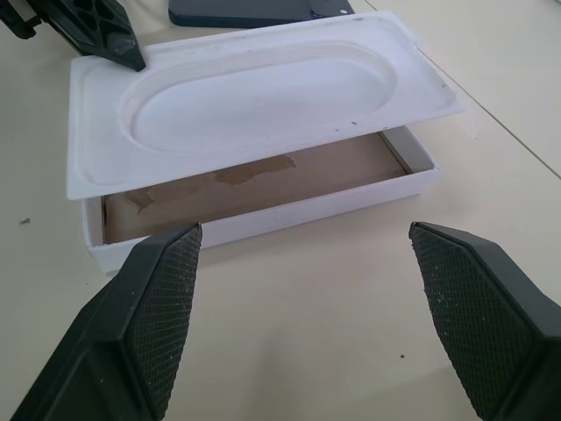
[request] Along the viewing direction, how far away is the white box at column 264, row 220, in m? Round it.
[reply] ~0.17 m
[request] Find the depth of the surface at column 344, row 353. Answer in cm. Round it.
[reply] ~15 cm
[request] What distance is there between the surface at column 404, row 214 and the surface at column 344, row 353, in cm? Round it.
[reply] ~9 cm
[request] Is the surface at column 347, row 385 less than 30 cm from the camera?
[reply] Yes
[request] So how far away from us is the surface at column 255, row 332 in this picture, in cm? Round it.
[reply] ~15 cm
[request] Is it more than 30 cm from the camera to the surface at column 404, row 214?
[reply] No
